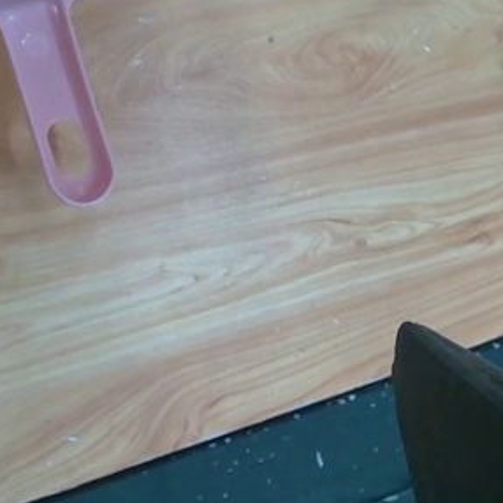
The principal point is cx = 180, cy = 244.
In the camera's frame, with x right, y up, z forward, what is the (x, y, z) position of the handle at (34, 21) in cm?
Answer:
(-5.6, 8.5, 29.0)
